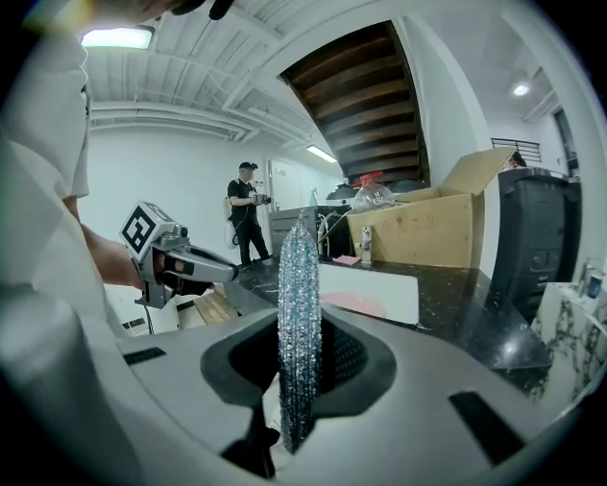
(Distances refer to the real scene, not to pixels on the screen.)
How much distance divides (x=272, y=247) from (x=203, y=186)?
5.149 feet

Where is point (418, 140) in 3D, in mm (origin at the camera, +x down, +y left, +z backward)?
(-1324, -1500, -1349)

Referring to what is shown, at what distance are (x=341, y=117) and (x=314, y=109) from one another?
0.378m

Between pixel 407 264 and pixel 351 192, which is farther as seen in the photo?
pixel 351 192

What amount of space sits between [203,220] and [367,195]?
7.098ft

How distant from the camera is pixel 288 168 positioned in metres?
3.083

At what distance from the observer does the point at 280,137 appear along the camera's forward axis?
2575 mm

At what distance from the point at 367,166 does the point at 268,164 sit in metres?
1.898

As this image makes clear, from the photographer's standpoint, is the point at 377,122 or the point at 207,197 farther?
the point at 207,197

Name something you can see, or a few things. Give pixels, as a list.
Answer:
- silvery mesh scrubber (298, 283)

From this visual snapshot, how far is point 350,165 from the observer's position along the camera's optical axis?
2278 millimetres

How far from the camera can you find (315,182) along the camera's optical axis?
3787mm

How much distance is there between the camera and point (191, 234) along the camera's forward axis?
1776 mm

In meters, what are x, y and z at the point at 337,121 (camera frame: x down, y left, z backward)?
(-1.694, -0.477, -1.638)

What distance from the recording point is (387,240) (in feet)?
1.962

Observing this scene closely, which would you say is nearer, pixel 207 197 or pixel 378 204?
pixel 378 204

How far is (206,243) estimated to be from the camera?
194.1 cm

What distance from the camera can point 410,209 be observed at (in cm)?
49.3
